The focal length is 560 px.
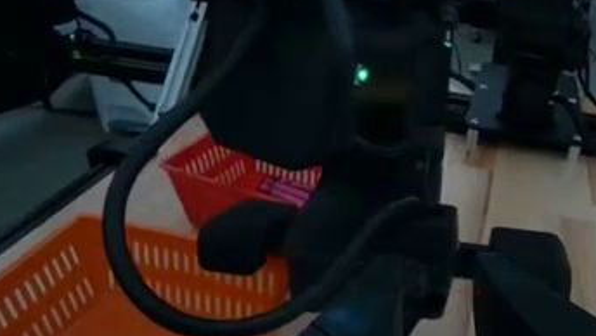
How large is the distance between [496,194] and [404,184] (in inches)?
11.02

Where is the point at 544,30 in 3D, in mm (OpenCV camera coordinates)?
(233, -131, 508)

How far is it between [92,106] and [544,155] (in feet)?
7.632

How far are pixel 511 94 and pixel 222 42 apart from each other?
44.6 cm

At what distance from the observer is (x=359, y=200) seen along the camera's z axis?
245 mm

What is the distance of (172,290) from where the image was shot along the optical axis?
37.1cm

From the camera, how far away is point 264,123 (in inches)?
7.86

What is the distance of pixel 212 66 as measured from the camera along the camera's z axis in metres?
0.210

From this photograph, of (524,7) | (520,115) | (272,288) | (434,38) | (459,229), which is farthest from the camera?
(520,115)

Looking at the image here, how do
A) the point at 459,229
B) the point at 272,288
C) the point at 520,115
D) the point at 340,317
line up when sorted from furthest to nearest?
the point at 520,115 > the point at 459,229 > the point at 272,288 > the point at 340,317

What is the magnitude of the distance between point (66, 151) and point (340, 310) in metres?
2.290

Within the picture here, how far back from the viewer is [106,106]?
2298 mm

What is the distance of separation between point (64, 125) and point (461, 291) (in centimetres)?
227.6

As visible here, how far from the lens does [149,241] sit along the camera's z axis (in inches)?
14.31

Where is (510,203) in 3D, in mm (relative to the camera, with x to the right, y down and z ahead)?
(191, 32, 485)

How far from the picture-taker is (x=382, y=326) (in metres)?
0.075

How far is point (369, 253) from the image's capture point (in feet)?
0.710

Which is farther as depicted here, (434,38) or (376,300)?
(434,38)

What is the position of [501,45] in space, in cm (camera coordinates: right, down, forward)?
(20.8, -12.5, 55.6)

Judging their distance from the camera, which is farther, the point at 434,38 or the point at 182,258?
the point at 182,258

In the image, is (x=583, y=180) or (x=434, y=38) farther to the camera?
(x=583, y=180)

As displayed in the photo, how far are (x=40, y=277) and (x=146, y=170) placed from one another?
0.201m

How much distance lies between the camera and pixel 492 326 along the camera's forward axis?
8.9cm
